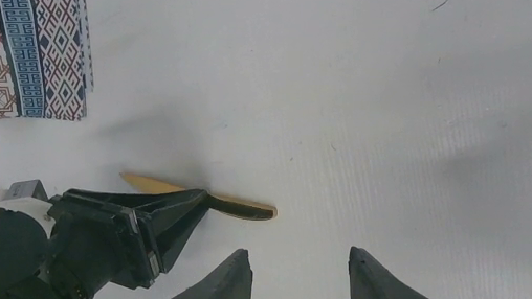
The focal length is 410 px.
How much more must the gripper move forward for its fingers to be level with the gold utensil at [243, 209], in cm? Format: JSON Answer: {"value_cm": 16.1}
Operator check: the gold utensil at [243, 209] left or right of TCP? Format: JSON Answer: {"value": "left"}
